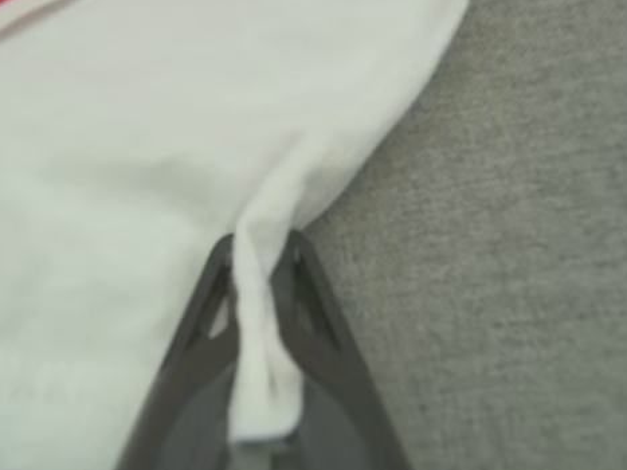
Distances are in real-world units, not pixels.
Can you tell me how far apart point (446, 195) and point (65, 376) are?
6.2 centimetres

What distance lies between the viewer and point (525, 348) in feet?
0.305

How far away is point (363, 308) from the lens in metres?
0.097

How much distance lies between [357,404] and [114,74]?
7.1 centimetres

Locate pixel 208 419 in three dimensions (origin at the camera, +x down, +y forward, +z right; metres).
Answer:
(0.020, 0.072, -0.011)

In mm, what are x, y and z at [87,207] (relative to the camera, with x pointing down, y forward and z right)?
(-4, 102, -36)

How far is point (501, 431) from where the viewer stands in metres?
0.090

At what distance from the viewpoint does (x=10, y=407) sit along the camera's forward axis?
0.307ft

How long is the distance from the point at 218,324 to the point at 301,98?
3.9 cm

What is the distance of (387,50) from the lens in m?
0.106

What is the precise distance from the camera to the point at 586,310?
0.094 metres

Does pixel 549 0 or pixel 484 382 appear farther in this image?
pixel 549 0

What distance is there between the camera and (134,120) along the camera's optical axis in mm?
106

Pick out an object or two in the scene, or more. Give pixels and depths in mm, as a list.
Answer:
- white sleeve (22, 255): 99 mm

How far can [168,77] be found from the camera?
109 mm
